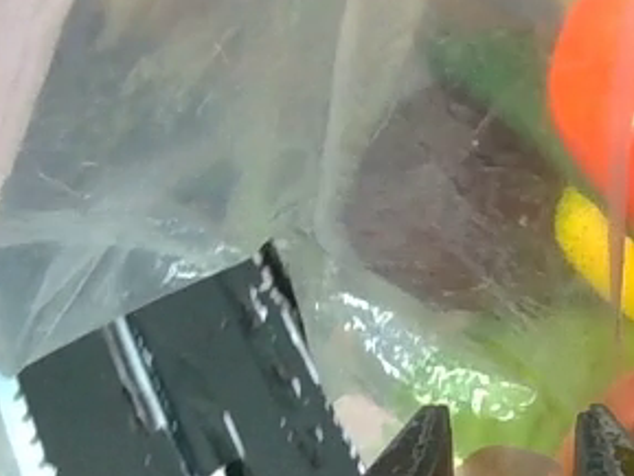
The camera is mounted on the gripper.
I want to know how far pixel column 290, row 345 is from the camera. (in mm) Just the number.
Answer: 352
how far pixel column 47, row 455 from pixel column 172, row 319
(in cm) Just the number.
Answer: 7.2
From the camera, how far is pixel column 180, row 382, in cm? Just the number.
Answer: 37.1
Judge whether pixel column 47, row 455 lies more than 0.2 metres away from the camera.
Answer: yes
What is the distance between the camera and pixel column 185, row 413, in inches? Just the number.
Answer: 14.4
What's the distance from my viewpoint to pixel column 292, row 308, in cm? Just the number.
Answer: 35.8
